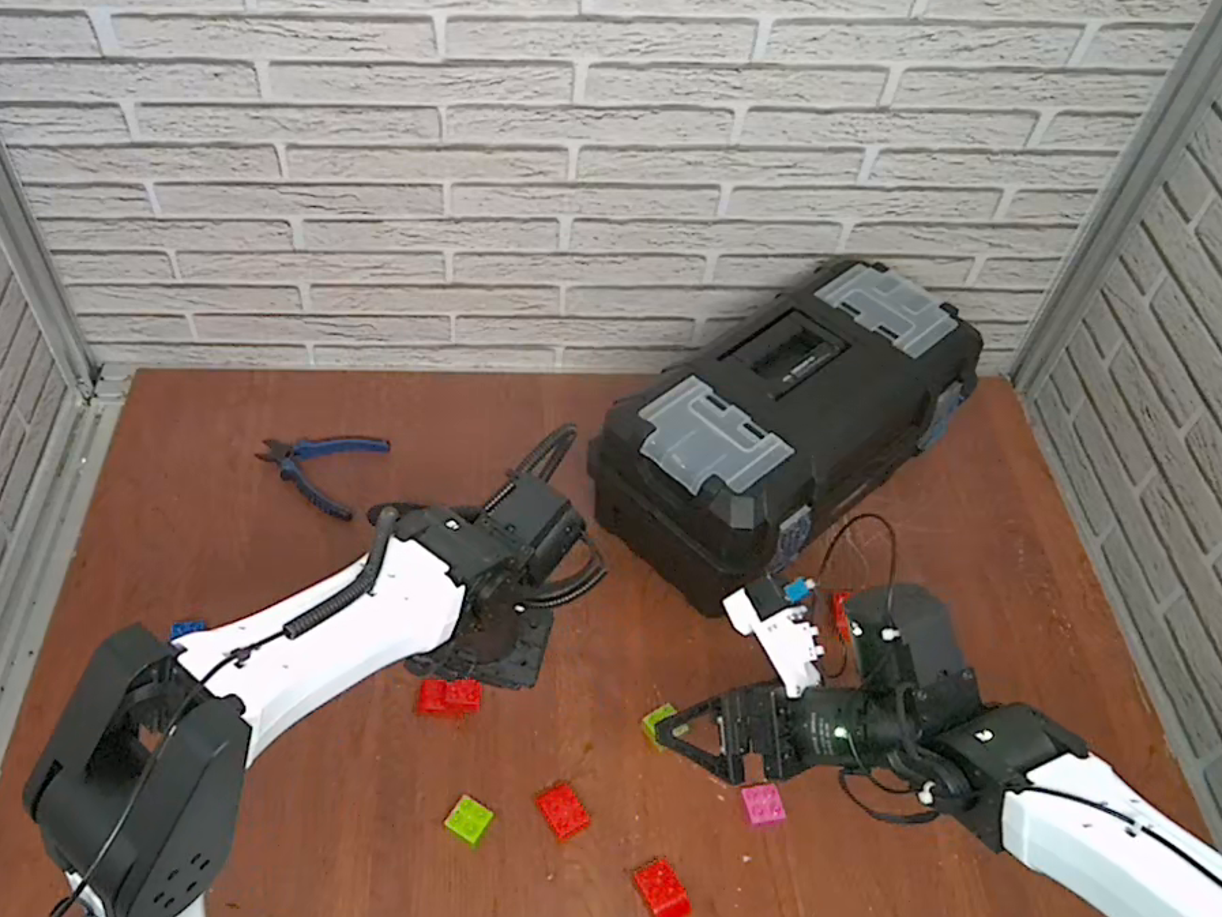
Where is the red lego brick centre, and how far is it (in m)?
(561, 808), 0.878 m
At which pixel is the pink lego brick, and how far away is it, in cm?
(762, 801), 88.1 cm
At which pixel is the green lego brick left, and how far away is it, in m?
(467, 819), 0.868 m
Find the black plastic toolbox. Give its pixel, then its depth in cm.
(705, 478), 90.5 cm
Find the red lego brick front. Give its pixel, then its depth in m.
(664, 893), 0.832 m
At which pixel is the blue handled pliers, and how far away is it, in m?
(289, 458), 1.125 m
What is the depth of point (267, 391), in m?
1.218
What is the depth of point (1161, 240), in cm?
101.8
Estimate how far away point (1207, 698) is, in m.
0.949
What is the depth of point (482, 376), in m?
1.242
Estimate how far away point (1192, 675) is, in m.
0.971
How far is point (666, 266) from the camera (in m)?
1.160
